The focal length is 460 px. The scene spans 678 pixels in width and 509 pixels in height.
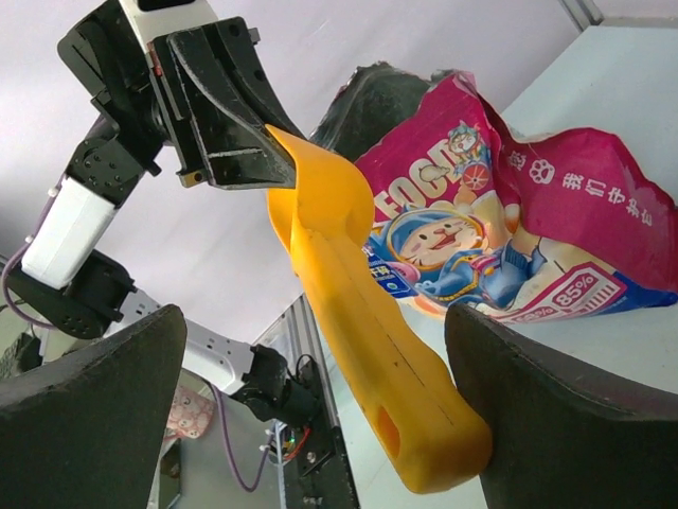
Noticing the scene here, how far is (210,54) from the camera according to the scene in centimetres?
27.7

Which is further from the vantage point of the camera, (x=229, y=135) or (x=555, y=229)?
(x=555, y=229)

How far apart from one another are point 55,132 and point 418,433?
0.856 m

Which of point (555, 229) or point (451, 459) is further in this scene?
point (555, 229)

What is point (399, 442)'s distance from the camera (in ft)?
0.371

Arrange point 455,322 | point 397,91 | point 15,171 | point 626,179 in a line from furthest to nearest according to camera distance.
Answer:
point 15,171
point 626,179
point 397,91
point 455,322

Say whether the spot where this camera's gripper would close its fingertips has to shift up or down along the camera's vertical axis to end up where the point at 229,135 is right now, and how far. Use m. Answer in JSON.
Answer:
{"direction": "up", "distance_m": 0.095}

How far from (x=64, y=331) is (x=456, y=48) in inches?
29.82

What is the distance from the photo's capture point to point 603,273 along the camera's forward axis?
0.422 m

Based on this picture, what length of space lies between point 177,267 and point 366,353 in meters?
0.850

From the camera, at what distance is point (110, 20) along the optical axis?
317 mm

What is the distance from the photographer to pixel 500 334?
110 mm

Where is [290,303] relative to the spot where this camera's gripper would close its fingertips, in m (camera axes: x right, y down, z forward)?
(-0.100, 0.091, 0.859)

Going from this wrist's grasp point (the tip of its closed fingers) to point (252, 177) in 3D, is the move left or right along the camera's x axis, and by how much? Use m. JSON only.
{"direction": "left", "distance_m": 0.047}

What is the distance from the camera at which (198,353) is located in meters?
0.599

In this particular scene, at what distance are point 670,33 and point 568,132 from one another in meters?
0.392

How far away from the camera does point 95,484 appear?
0.285 feet

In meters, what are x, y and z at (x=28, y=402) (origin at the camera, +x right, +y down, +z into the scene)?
(-0.049, 0.023, 0.069)

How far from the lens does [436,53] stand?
2.643 ft

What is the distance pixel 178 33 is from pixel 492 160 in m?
0.248

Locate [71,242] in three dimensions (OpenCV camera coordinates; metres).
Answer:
(-0.283, -0.013, 0.465)

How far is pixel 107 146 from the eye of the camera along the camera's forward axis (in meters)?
0.377

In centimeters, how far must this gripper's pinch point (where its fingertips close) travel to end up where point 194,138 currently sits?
20.3

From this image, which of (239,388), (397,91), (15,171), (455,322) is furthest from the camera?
(15,171)

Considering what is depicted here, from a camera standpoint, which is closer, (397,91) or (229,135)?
(229,135)

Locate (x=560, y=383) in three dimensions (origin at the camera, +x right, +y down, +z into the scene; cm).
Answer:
(4.0, 2.3, 8.3)
